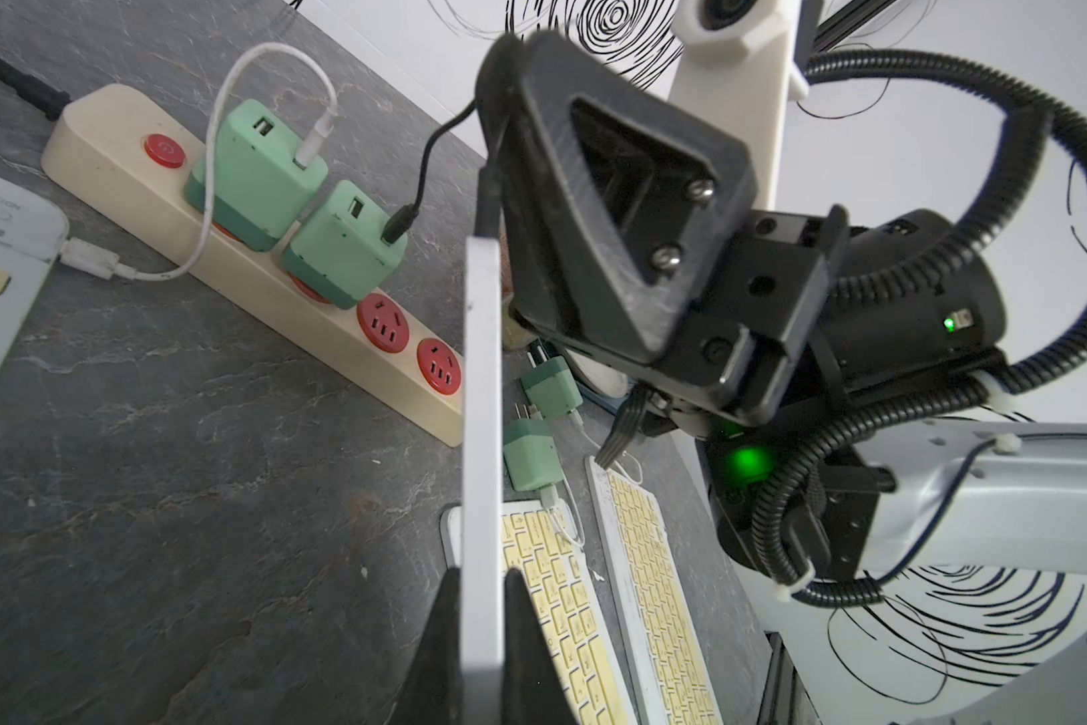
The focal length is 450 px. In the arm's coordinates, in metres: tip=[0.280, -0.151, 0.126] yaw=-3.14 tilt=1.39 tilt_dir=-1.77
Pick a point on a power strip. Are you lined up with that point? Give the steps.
Power strip: at (125, 169)
Spot straight below the gripper: (218, 681)
Offset right in the picture ≈ -0.115 m
Offset up in the picture ≈ 0.139 m
Picture right, in the arm's axes = (cos(yaw), sin(yaw)) = (cos(-3.14), sin(-3.14)) = (-1.000, -0.002)
Picture up, in the arm's axes = (-sin(yaw), cos(yaw)) = (0.002, -1.000)
Move = offset right × picture right + offset up × picture up = -0.115 × (-1.000, -0.002) + 0.139 × (0.002, -1.000) = (0.115, -0.139) m
Goal = tip + move = (0.280, -0.151) + (0.115, -0.139) = (0.395, -0.290) m
Length of the move = √(0.115² + (-0.139)²) = 0.180 m
Lined up (within 0.02 m)? 0.180 ≥ 0.02, so no
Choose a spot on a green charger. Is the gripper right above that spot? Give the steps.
Green charger: at (264, 192)
Spot straight below the gripper: (218, 681)
Offset right in the picture ≈ -0.073 m (as if seen from straight overhead; perspective puts the point's pixel right of the landing spot)
Offset up in the picture ≈ 0.138 m
Picture right, in the arm's axes = (cos(yaw), sin(yaw)) = (cos(-3.14), sin(-3.14)) = (-1.000, -0.002)
Picture up, in the arm's axes = (-sin(yaw), cos(yaw)) = (0.002, -1.000)
Move = offset right × picture right + offset up × picture up = -0.073 × (-1.000, -0.002) + 0.138 × (0.002, -1.000) = (0.073, -0.138) m
Goal = tip + move = (0.280, -0.151) + (0.073, -0.138) = (0.353, -0.289) m
Length of the move = √(0.073² + (-0.138)²) = 0.156 m
Lined up (within 0.02 m)? 0.156 ≥ 0.02, so no
